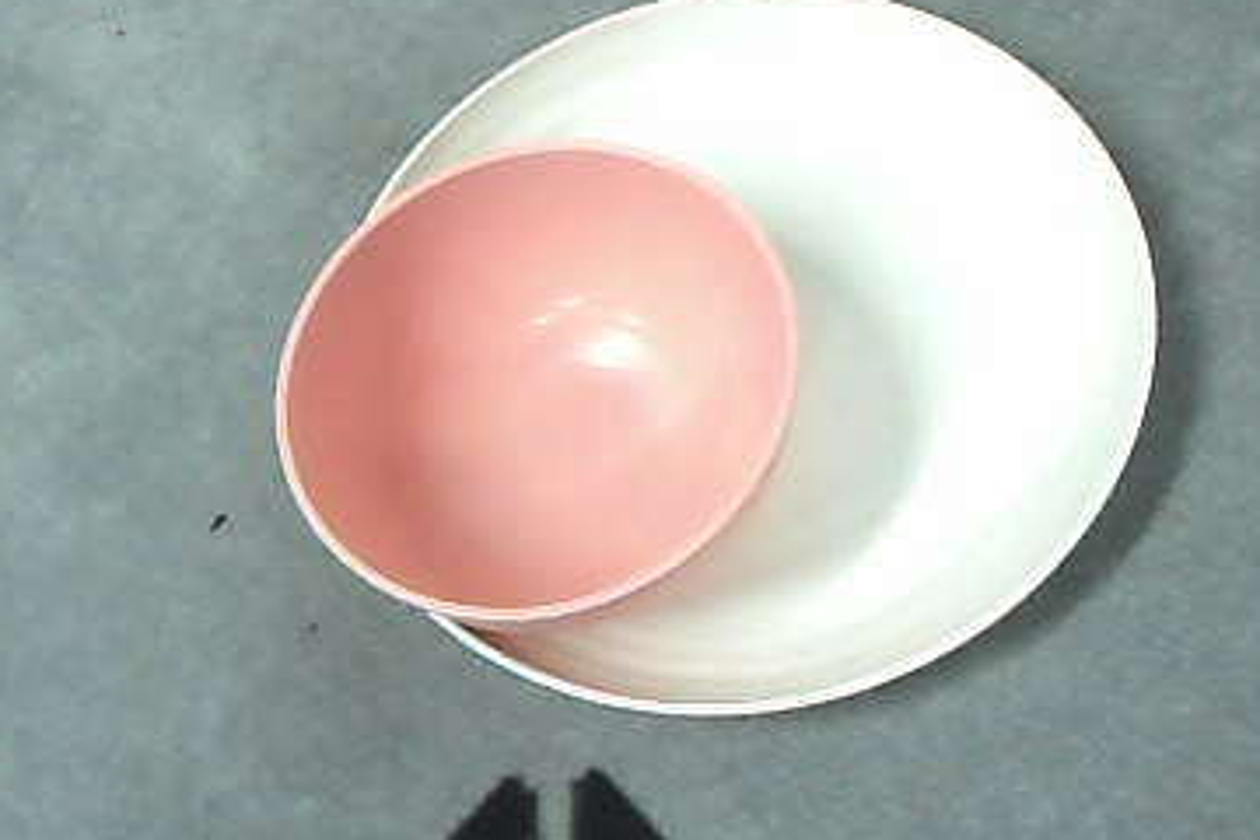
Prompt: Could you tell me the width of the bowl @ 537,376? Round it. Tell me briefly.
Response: Around 5 inches across.

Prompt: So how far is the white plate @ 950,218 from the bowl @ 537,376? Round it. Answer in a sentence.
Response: I'd say 4 inches.

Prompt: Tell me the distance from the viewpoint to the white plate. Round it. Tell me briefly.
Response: About 16 inches from the camera.

